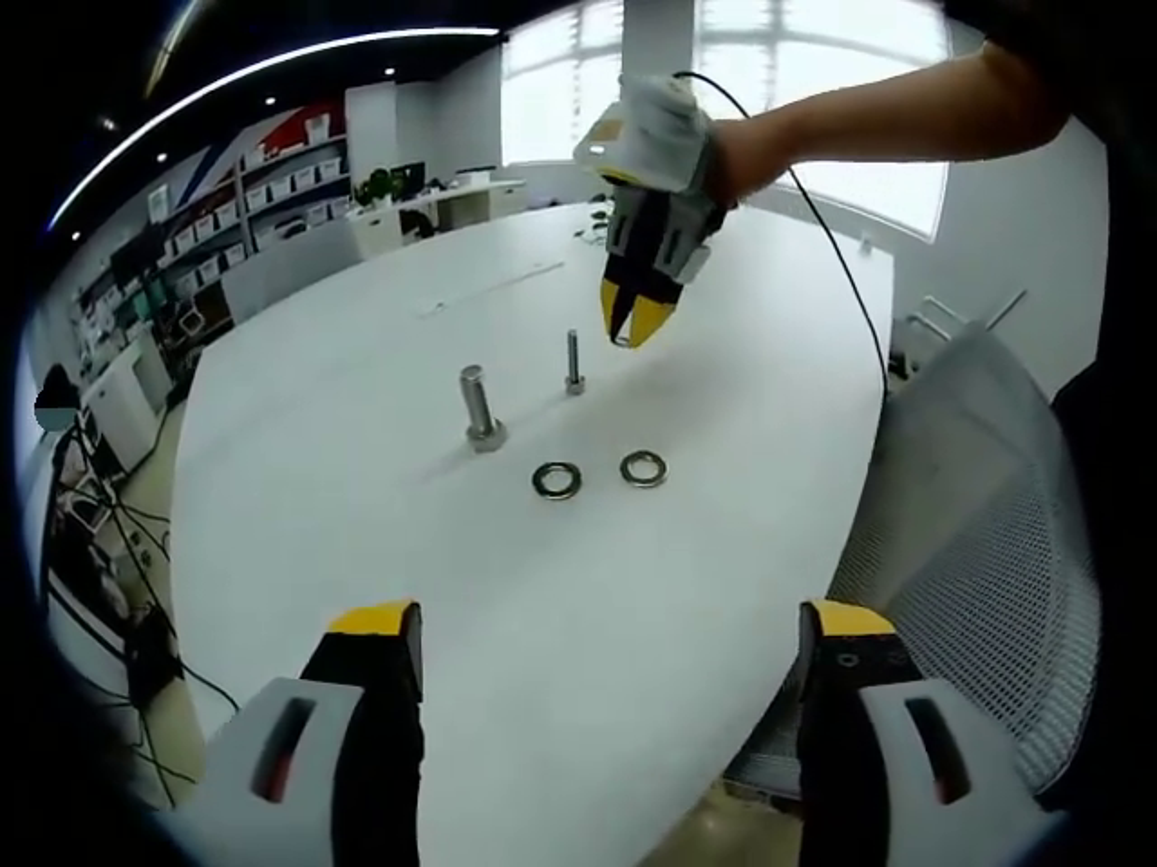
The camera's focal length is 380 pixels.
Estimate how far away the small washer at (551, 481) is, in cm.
27.1
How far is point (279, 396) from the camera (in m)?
0.356
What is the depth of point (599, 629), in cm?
19.0
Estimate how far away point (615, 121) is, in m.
0.159
